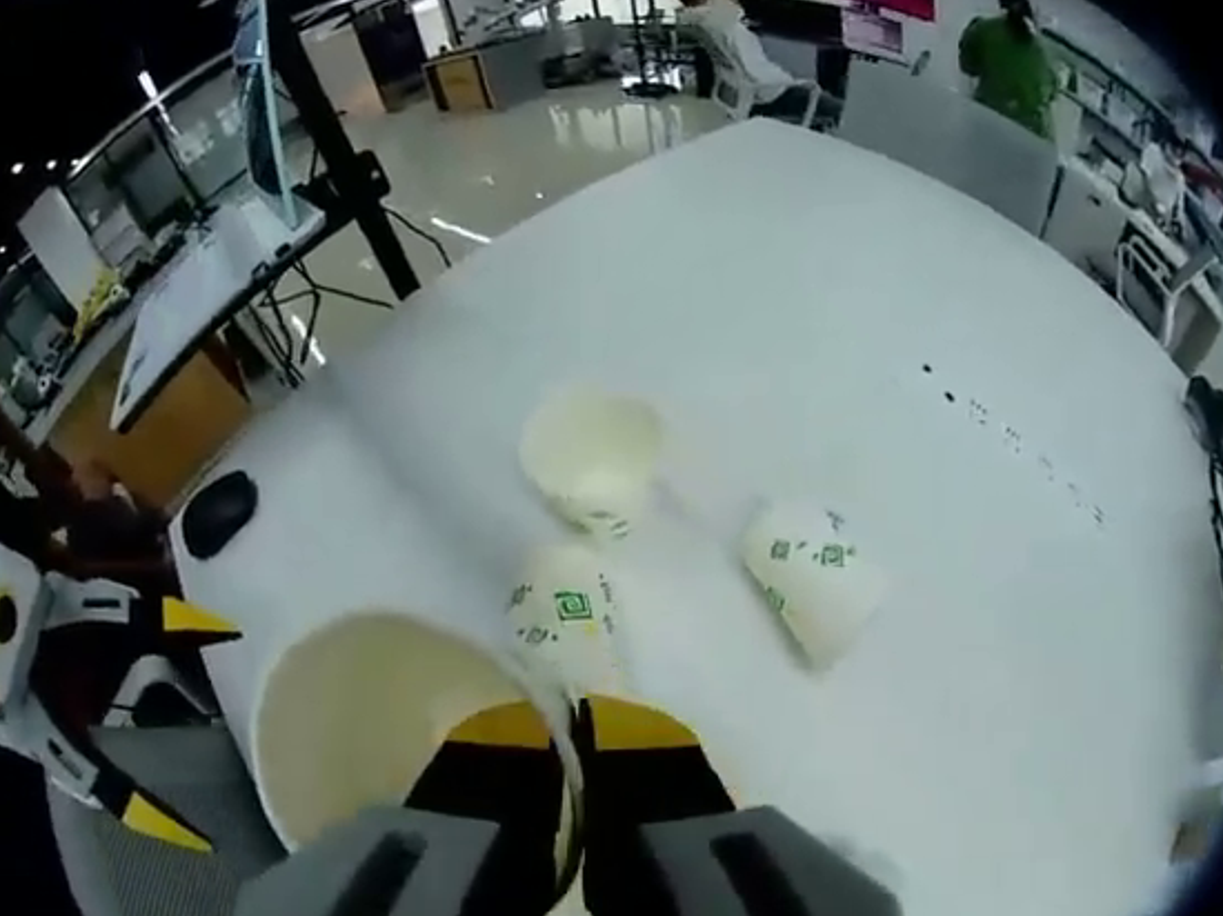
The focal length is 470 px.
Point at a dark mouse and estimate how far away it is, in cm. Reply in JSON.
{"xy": [219, 510], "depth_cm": 33.9}
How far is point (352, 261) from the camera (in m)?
2.105
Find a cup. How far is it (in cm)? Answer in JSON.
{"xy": [590, 452], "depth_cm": 23.4}
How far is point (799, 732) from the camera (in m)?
0.204
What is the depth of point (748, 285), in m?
0.397
